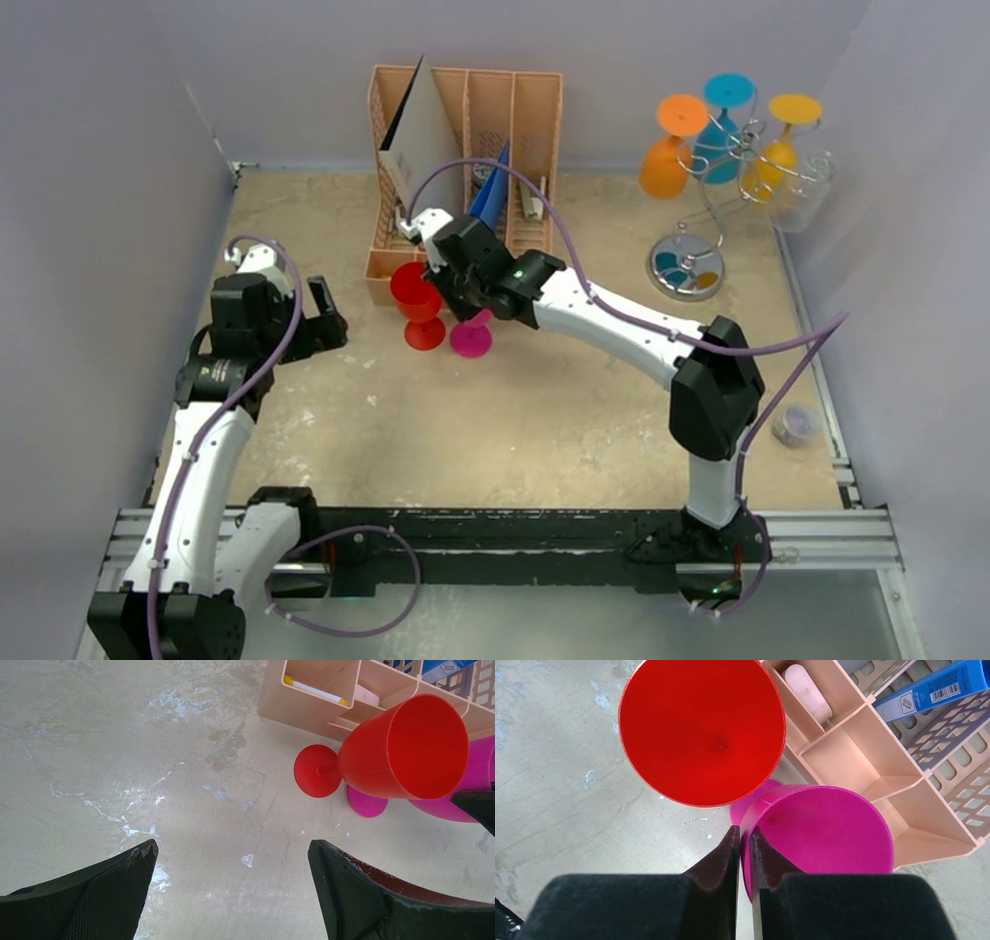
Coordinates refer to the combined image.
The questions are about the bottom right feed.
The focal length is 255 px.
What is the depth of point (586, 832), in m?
0.293
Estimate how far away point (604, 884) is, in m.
0.033
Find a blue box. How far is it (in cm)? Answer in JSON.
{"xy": [930, 689], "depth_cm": 16.3}
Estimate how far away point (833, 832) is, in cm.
16.5
